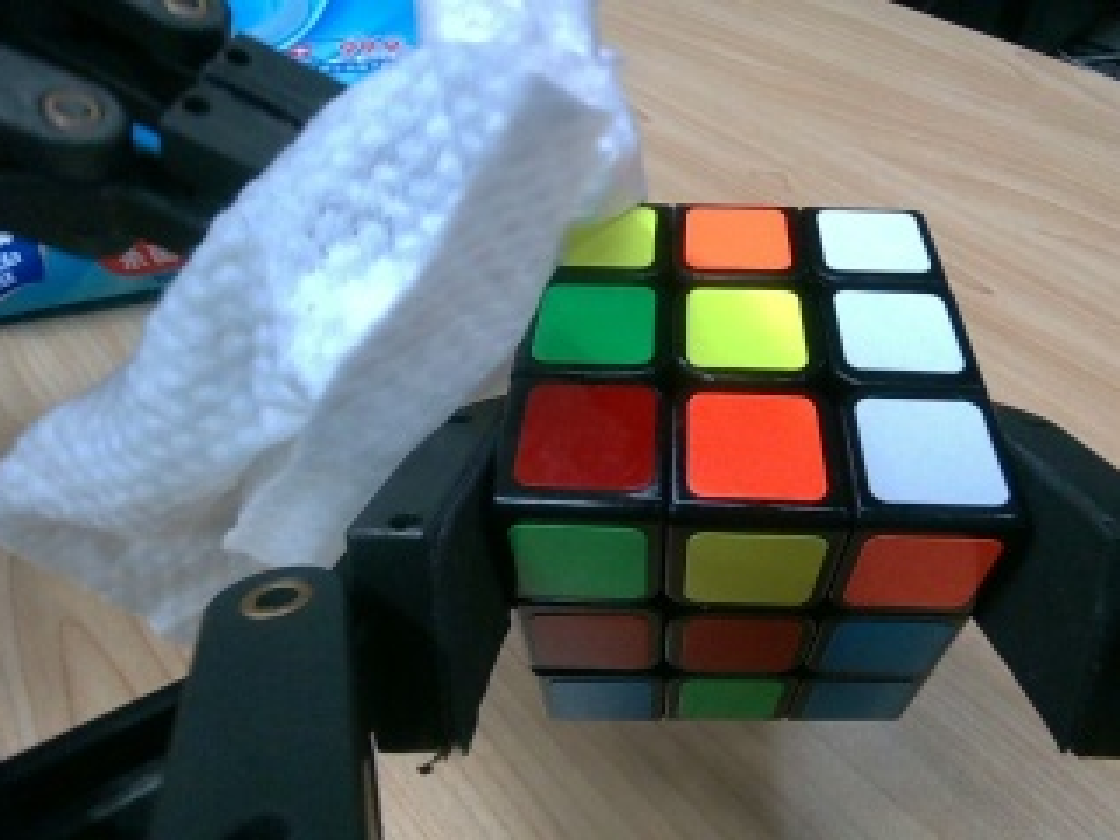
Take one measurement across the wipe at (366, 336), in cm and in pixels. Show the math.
Actual size ≈ 3.3 cm
Edges: (225, 207), (450, 412)
Size in the image = √((450 − 225)² + (412 − 207)²) = 304 px
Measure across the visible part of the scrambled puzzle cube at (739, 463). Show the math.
Actual size ≈ 5.0 cm
Edges: (498, 463), (1002, 463)
Size in the image = 1002 − 498 = 504 px
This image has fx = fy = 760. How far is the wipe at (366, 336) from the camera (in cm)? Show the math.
Distance = focal length × actual size / size in the image = 760 × 3.3 / 304 = 8.2 cm
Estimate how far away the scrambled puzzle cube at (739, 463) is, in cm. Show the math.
Distance = focal length × actual size / size in the image = 760 × 5.0 / 504 = 7.5 cm
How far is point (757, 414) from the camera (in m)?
0.078
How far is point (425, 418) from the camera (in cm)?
8.6
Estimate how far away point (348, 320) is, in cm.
8.3
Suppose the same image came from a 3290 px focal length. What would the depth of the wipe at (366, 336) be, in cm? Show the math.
Distance = focal length × actual size / size in the image = 3290 × 3.3 / 304 = 35.7 cm
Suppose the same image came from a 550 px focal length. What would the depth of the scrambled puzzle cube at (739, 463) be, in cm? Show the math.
Distance = focal length × actual size / size in the image = 550 × 5.0 / 504 = 5.5 cm
